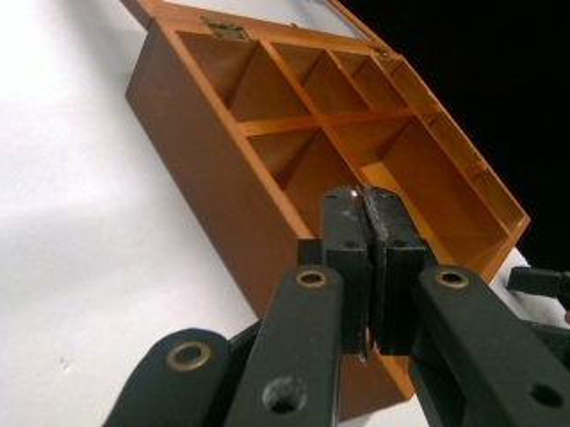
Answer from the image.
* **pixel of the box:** (207, 161)
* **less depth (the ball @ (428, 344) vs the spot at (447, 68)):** No ball visible
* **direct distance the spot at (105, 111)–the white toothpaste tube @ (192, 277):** No white toothpaste tube visible
